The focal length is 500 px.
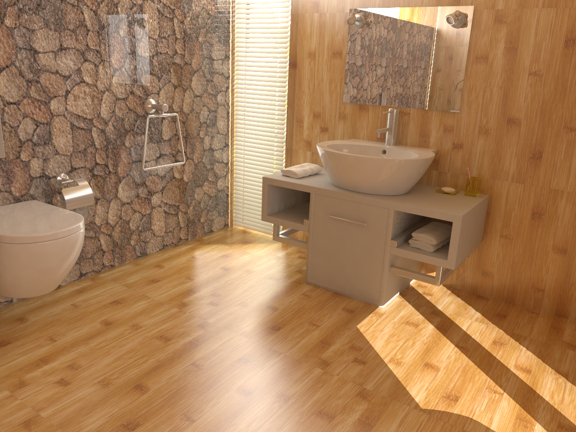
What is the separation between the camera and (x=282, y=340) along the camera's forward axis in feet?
7.38

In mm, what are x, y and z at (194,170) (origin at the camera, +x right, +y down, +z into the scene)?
(-617, -304, 3304)

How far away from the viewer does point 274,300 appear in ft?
8.61

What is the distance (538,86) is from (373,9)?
97cm

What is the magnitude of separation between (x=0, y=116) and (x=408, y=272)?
2038 millimetres

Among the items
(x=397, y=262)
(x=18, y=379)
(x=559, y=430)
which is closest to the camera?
(x=559, y=430)

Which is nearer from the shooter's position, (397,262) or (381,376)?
(381,376)

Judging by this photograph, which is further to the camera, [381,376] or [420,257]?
[420,257]

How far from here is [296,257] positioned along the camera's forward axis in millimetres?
3215

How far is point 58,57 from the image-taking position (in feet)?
7.84

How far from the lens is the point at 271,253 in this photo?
10.7 ft

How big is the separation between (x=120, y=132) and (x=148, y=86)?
0.32m

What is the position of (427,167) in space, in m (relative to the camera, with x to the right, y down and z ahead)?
(0.71, -0.25, 2.55)

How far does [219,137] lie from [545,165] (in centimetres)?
202

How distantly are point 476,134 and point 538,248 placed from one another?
2.18 feet

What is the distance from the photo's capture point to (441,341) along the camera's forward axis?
2302 mm

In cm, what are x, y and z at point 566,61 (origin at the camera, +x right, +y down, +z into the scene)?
(130, -72, 232)

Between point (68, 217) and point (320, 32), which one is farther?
point (320, 32)

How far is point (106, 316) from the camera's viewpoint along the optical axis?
239 cm

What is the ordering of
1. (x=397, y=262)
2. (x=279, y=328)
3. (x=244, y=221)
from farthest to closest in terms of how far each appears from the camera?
1. (x=244, y=221)
2. (x=397, y=262)
3. (x=279, y=328)

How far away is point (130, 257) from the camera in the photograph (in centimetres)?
300

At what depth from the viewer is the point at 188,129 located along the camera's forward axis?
10.4ft

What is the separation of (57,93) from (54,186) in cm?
46
